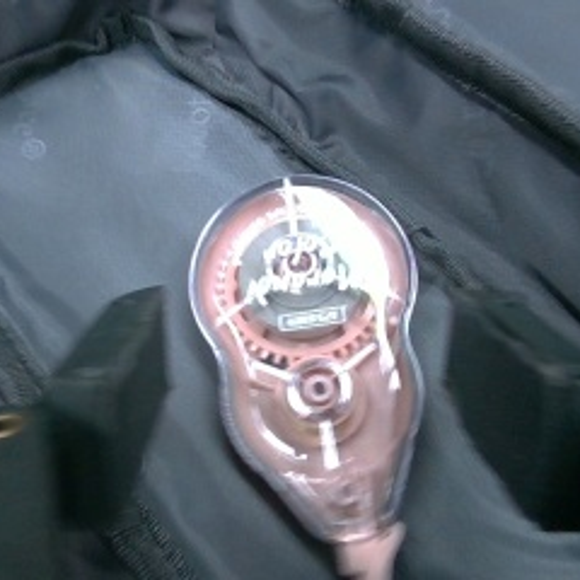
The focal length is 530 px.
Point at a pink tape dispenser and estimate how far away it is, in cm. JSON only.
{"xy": [303, 267], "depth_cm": 12.5}
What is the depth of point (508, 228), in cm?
13.9
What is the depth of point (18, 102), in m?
0.157
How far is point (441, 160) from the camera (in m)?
0.145
